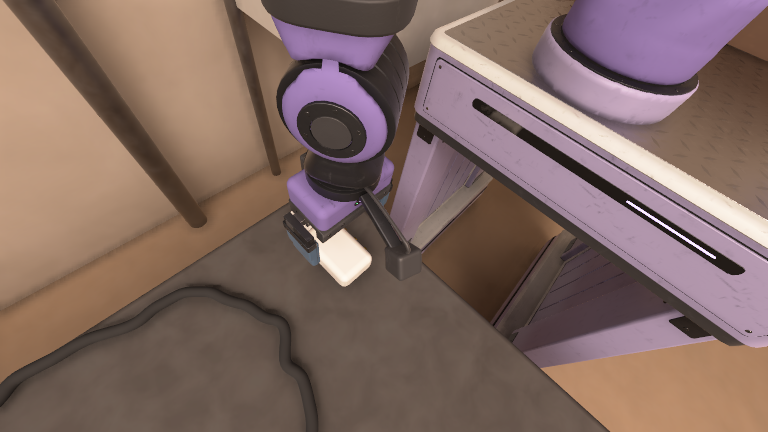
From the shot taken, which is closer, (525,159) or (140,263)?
(525,159)

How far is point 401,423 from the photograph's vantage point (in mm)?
346

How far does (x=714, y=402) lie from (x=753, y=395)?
20.0cm

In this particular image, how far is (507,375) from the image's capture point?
0.392 m

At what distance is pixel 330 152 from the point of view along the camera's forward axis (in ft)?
0.623

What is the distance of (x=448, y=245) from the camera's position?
1.329 m

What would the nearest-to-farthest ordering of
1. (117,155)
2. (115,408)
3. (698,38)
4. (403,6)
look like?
(403,6) → (698,38) → (115,408) → (117,155)

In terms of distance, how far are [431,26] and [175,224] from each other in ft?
3.965

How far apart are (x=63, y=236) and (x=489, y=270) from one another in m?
1.570

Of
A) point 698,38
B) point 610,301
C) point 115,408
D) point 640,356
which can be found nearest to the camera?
point 698,38

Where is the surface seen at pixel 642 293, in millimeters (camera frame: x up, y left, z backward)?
(-139, -465, -519)

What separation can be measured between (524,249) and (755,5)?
121.8 centimetres

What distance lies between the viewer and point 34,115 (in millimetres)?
714

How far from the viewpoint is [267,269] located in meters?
0.424

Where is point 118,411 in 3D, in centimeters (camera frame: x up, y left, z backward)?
(-21.5, 29.1, -31.7)

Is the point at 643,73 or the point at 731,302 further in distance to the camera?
the point at 731,302

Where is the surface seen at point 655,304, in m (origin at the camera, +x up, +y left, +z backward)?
(-0.144, -0.440, -0.468)

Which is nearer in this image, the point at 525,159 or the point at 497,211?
the point at 525,159

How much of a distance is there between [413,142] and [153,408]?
0.565 m

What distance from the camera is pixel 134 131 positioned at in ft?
2.608

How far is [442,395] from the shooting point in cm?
36.8

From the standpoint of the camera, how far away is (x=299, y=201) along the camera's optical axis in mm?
257

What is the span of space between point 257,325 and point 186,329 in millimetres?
86
